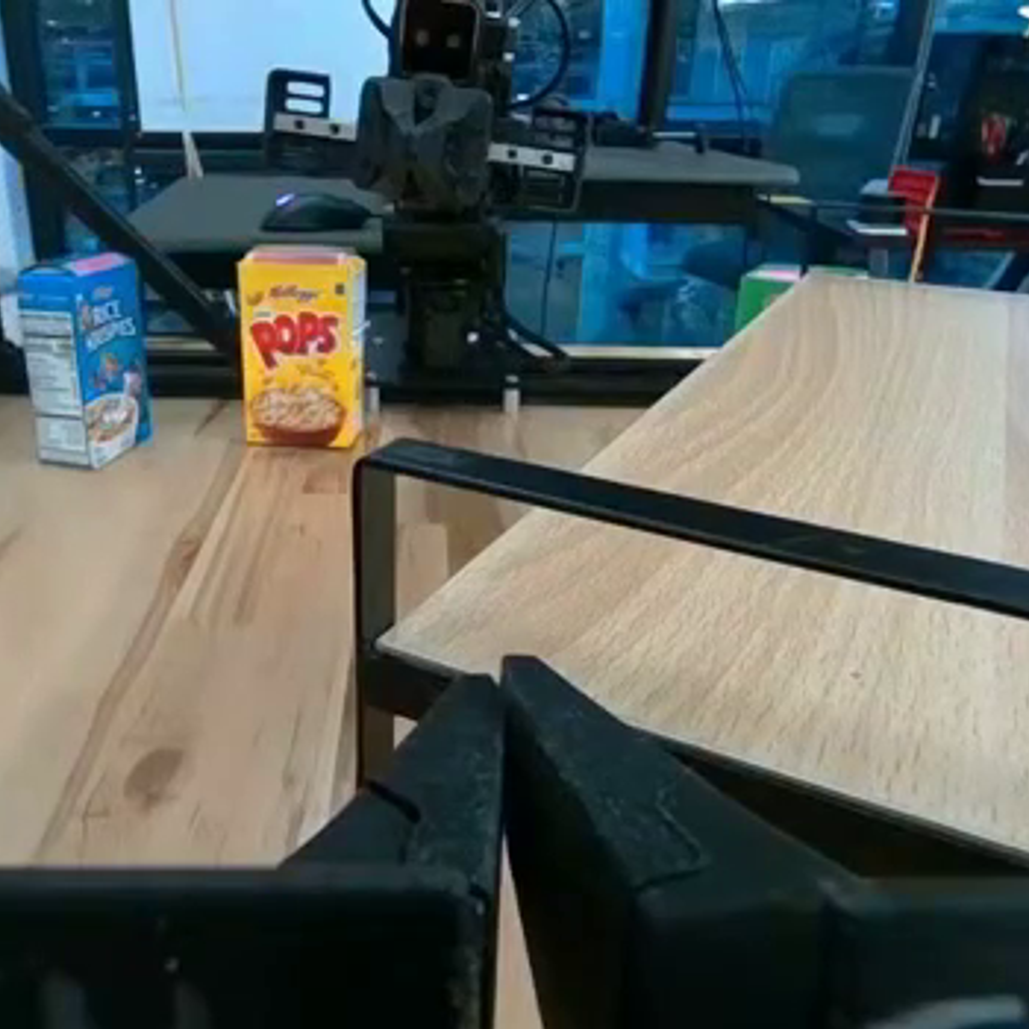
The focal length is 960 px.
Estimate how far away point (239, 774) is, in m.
0.35
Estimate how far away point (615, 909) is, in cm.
6.3
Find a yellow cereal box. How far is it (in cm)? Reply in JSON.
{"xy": [298, 280], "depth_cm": 60.4}
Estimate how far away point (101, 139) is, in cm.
338.2
